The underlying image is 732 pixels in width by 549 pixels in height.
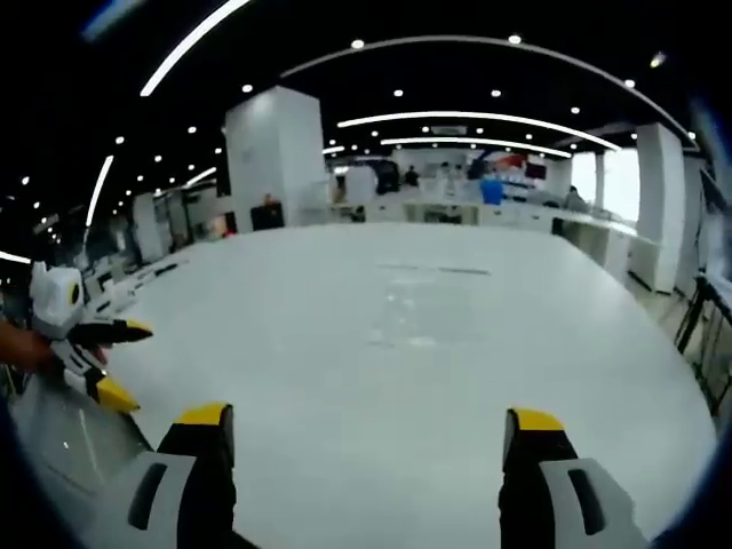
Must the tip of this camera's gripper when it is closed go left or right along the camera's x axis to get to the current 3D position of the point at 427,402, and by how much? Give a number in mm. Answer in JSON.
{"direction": "right", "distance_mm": 48}

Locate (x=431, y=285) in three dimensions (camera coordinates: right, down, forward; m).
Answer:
(0.119, -0.010, 0.433)

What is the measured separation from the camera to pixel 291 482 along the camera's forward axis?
0.144 m

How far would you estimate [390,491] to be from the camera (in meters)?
0.138

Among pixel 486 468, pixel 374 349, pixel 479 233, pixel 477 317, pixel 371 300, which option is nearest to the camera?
pixel 486 468

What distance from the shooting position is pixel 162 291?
518 mm

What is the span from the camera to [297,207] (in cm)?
257.6

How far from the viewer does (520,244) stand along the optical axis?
63.3cm

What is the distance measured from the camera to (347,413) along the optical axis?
0.694ft

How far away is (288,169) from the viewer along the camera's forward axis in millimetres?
2351

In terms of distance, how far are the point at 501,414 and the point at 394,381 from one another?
0.119 m

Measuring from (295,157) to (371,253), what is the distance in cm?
239.7

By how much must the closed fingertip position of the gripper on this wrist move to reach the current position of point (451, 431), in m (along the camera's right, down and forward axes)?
(0.064, 0.071, 0.053)

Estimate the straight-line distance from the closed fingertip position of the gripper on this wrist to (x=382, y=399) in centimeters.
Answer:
11.0

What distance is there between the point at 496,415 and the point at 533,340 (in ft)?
0.470

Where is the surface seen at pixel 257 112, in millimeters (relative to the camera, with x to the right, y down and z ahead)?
(-1275, -2088, 2051)

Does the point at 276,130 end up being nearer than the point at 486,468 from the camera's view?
No

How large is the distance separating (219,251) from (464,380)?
938 millimetres

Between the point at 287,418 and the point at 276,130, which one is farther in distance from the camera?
the point at 276,130

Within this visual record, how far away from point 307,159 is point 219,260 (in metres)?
2.304

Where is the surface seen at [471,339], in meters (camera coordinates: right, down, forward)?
(0.137, 0.063, 0.292)

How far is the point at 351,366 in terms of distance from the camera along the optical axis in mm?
268

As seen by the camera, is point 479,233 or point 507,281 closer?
point 507,281

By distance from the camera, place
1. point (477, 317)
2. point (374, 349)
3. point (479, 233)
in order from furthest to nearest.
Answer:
point (479, 233)
point (477, 317)
point (374, 349)

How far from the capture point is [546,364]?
8.99 inches

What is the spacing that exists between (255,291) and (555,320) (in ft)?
1.825

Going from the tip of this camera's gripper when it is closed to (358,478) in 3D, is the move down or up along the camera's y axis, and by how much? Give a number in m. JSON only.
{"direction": "down", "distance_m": 0.093}
